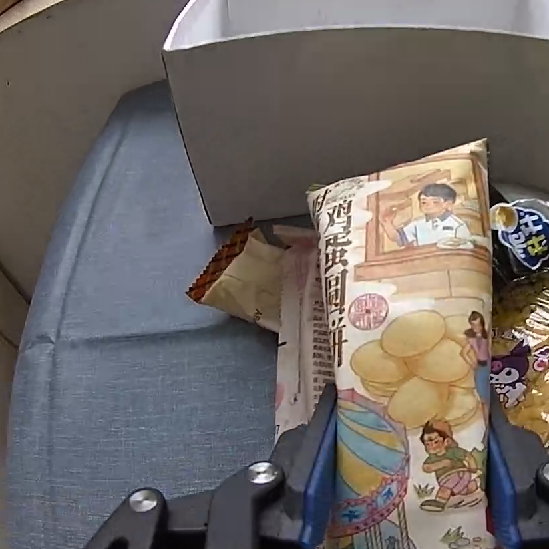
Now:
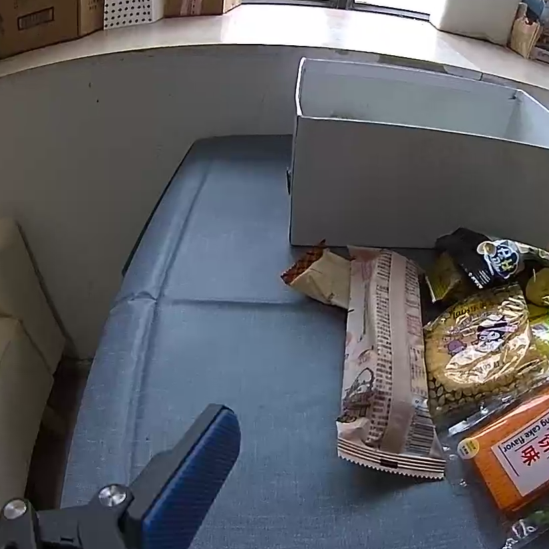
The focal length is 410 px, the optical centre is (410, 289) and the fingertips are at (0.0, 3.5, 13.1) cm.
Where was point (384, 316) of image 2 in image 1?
[326, 359]
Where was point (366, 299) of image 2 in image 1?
[301, 326]
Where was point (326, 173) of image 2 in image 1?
[225, 119]
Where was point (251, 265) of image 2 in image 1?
[163, 270]
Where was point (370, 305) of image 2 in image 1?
[305, 337]
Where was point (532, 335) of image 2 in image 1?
out of view
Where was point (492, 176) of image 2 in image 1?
[499, 86]
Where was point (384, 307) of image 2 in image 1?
[325, 343]
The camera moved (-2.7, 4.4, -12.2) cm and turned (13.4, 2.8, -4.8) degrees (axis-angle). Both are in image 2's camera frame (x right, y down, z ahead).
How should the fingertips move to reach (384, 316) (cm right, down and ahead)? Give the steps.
In image 1: (326, 359)
Lens distortion: small
Corrected for the turn = (326, 359) rotated by (-13.4, -2.8, 4.8) degrees = (288, 456)
Disparity in y = 456 - 316 = 140 px
Pixels from centre = 456 - 289 = 167 px
Depth = (focal length * move down - pixels from centre * move ahead) / disparity = (410 * 4.4 - 167 * (-12.2)) / 140 = (1804 - (-2037.4)) / 140 = 3841.4 / 140 = 27.4 cm
Right of the camera = (x - centre x) * depth / focal length = (384 - 410) * 27.4 / 410 = -1.7 cm
Down from the camera = (y - centre y) * depth / focal length = (316 - 289) * 27.4 / 410 = 1.8 cm
From the fingertips = (right, down, depth) - fingertips = (-1.7, 1.8, 27.4) - (0.0, 3.5, 13.1) = (-1.7, -1.7, 14.3) cm
Is that point where the fingertips would close? no
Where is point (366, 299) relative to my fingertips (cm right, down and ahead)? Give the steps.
In image 1: (301, 326)
Lens distortion: small
Corrected for the turn = (301, 326) rotated by (-13.4, -2.8, 4.8) degrees = (266, 417)
Disparity in y = 417 - 299 = 118 px
Pixels from centre = 417 - 289 = 128 px
Depth = (focal length * move down - pixels from centre * move ahead) / disparity = (410 * 4.4 - 128 * (-12.2)) / 118 = (1804 - (-1561.6)) / 118 = 3365.6 / 118 = 28.5 cm
Right of the camera = (x - centre x) * depth / focal length = (366 - 410) * 28.5 / 410 = -3.1 cm
Down from the camera = (y - centre y) * depth / focal length = (299 - 289) * 28.5 / 410 = 0.7 cm
From the fingertips = (right, down, depth) - fingertips = (-3.1, 0.7, 28.5) - (0.0, 3.5, 13.1) = (-3.1, -2.8, 15.4) cm
Is that point where the fingertips would close? no
